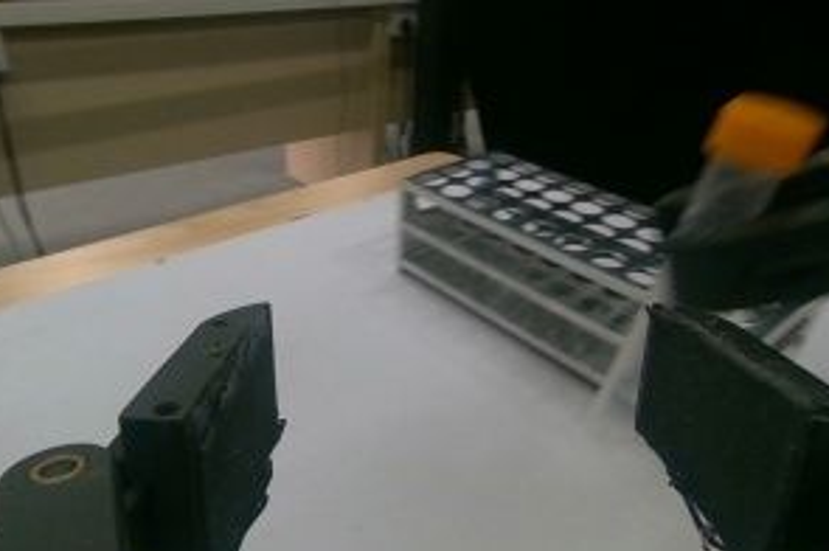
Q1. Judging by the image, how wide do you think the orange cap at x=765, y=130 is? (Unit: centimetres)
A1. 2.2 centimetres

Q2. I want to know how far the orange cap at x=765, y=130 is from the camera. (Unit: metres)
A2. 0.137 metres

